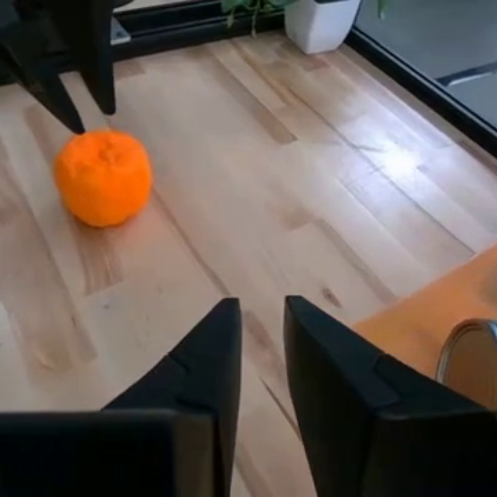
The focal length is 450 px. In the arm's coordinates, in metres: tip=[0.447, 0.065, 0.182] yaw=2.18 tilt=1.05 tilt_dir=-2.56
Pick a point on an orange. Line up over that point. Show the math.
Orange: at (102, 164)
Spot straight below the gripper: (232, 488)
Offset right in the picture ~ -0.099 m
Offset up in the picture ~ 0.201 m
Picture right, in the arm's axes = (cos(yaw), sin(yaw)) = (cos(2.18), sin(2.18)) = (-0.572, 0.820)
Picture up, in the arm's axes = (-sin(yaw), cos(yaw)) = (-0.820, -0.572)
Move = offset right * picture right + offset up * picture up = -0.099 * (-0.572, 0.820) + 0.201 * (-0.820, -0.572) = (-0.108, -0.196) m
Goal = tip + move = (0.447, 0.065) + (-0.108, -0.196) = (0.339, -0.131) m
Distance to move = sqrt((-0.108)**2 + (-0.196)**2) = 0.224 m
Already lined up (within 0.02 m)? 0.224 >= 0.02, so no
